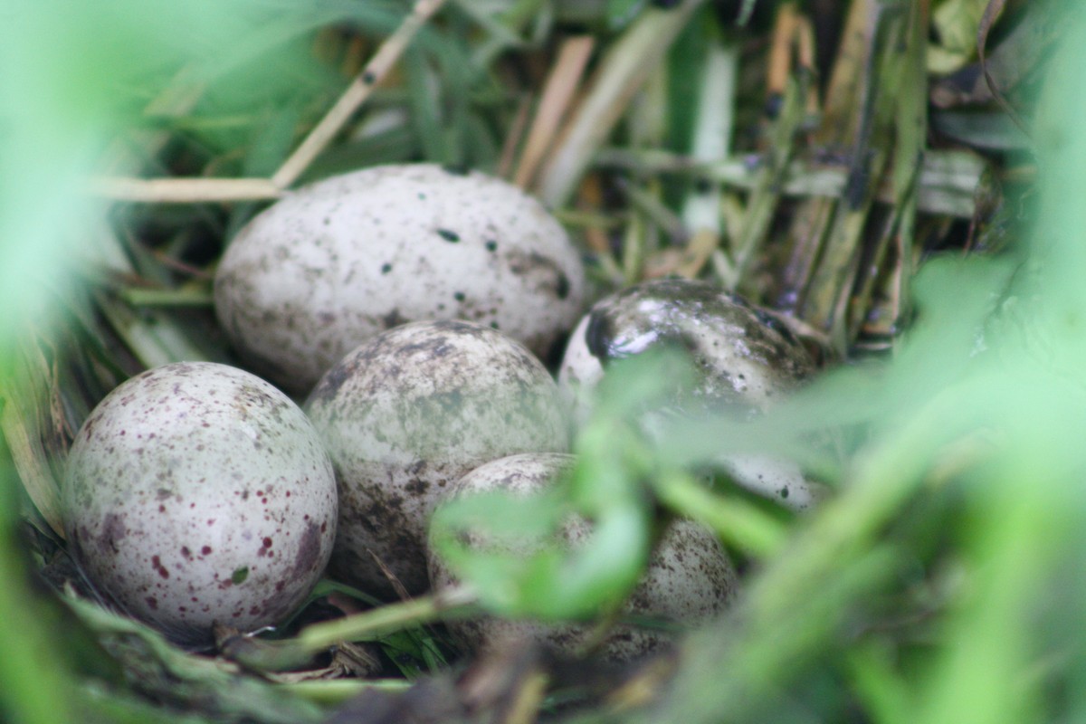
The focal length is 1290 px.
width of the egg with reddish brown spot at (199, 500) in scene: 1.6 cm
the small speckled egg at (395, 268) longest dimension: 2.5 cm
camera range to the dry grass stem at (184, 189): 9.3 cm
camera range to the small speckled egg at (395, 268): 8.8 cm
